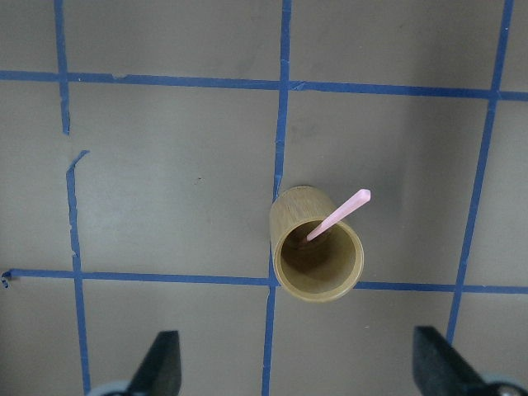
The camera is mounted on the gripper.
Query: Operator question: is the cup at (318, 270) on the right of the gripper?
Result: Yes
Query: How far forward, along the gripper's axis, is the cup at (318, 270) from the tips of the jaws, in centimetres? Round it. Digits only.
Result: 23
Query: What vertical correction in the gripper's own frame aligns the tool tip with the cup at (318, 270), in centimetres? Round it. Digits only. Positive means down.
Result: 4
